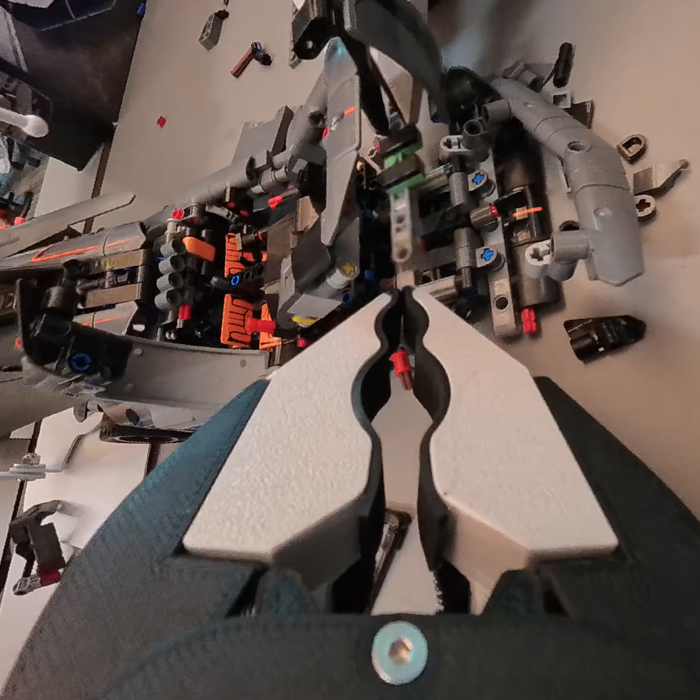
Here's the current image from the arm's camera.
How far does the camera sit from pixel (392, 79)?
(a) 6.3 inches
(b) 3.1 inches
(c) 12.9 inches
(d) 1.5 inches

(a) 6.3 inches

Tell me how far into the scene pixel (672, 195) sits, measured from the camera.
(a) 3.1 inches
(b) 5.2 inches

(b) 5.2 inches

Any idea how far pixel (672, 195) is from pixel (99, 242)?
(a) 9.4 inches
(b) 18.1 inches

(a) 9.4 inches

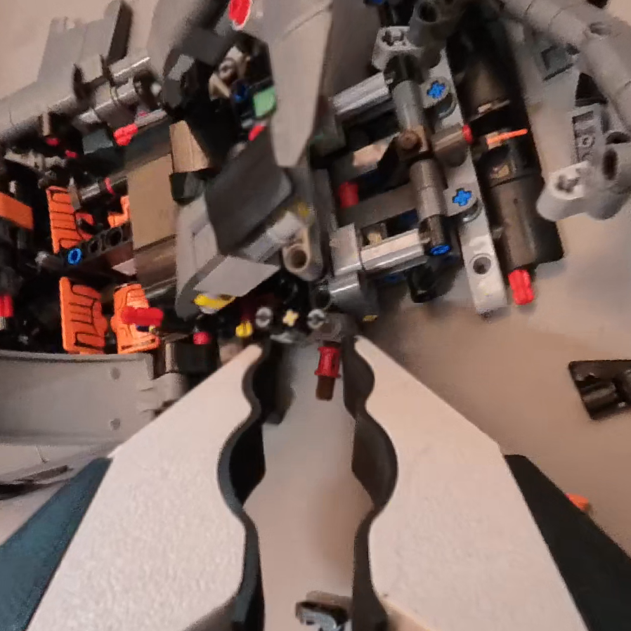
How far does the camera sit from pixel (58, 188)?
(a) 7.5 inches
(b) 5.0 inches

(a) 7.5 inches

Tell me how far into the scene pixel (308, 476) sits, measured from the camera.
(a) 6.6 inches
(b) 13.4 inches

(a) 6.6 inches

Any idea how far pixel (428, 609) is from pixel (131, 354)?
(a) 4.4 inches
(b) 2.5 inches

(a) 4.4 inches

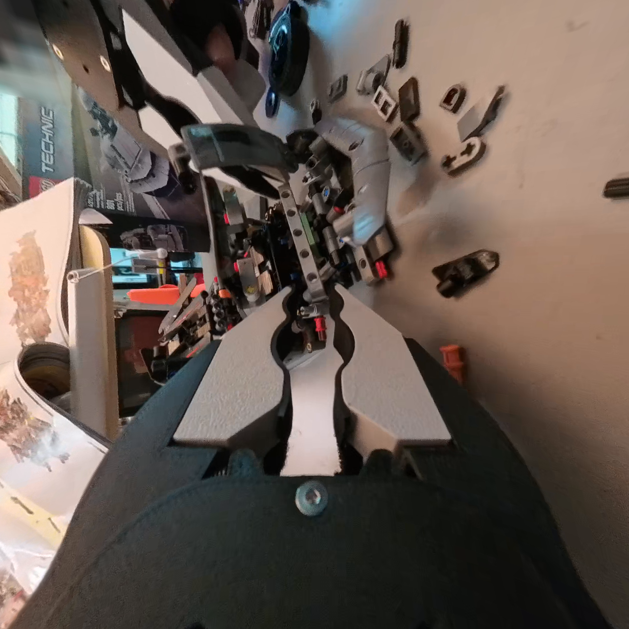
How far does the camera sit from pixel (107, 194)?
(a) 9.8 inches
(b) 17.1 inches

(b) 17.1 inches

Tell me how far into the scene pixel (597, 386) sits, measured from the camera.
(a) 1.4 inches
(b) 6.1 inches
(c) 2.9 inches

(c) 2.9 inches

Any idea how far pixel (107, 194) is from pixel (2, 398)?
(a) 14.0 inches
(b) 6.6 inches

(a) 14.0 inches

